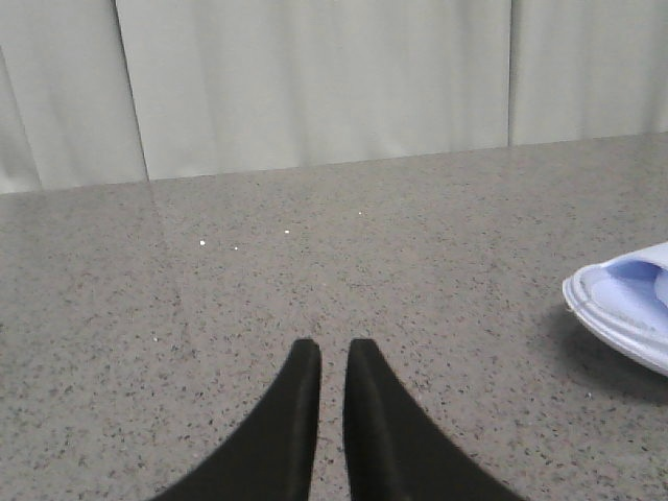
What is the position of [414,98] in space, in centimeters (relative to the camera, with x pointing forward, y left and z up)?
(60.8, -9.4, 15.5)

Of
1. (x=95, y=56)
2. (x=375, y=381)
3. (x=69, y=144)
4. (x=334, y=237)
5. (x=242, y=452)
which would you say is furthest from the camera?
(x=69, y=144)

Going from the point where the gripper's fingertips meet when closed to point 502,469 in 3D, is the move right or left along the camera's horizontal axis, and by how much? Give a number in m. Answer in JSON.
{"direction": "right", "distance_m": 0.071}

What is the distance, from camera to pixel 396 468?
6.8 cm

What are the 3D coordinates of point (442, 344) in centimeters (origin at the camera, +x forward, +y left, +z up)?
(29.3, -6.1, -6.5)

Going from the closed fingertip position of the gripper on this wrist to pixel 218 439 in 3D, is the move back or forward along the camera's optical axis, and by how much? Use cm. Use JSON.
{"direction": "forward", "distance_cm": 12.6}

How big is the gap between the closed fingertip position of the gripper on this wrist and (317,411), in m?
0.03

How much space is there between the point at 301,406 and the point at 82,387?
246mm

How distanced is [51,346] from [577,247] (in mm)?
366

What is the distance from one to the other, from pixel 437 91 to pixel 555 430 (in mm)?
454

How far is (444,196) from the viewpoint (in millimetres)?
499

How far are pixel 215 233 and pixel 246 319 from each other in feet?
0.49

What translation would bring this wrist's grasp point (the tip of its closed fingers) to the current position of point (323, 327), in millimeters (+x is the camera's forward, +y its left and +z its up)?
(201, 7, -27)

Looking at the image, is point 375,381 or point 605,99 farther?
point 605,99

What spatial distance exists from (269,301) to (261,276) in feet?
0.12

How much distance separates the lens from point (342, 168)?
59.8 cm

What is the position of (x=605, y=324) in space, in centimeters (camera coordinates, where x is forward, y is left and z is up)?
(23.9, -12.5, -4.3)

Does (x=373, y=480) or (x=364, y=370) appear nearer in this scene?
(x=373, y=480)

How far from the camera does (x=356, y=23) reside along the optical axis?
1.891ft

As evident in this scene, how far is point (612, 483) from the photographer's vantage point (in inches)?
8.15

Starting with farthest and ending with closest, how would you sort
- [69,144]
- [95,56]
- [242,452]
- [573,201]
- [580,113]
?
[580,113], [69,144], [95,56], [573,201], [242,452]

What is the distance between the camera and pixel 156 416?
25.8 cm

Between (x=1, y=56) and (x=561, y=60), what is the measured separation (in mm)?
612

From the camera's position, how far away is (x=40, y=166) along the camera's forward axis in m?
0.59

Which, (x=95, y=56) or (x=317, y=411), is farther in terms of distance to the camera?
(x=95, y=56)

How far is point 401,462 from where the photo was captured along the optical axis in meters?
0.07

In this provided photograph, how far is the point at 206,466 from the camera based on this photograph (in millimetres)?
67
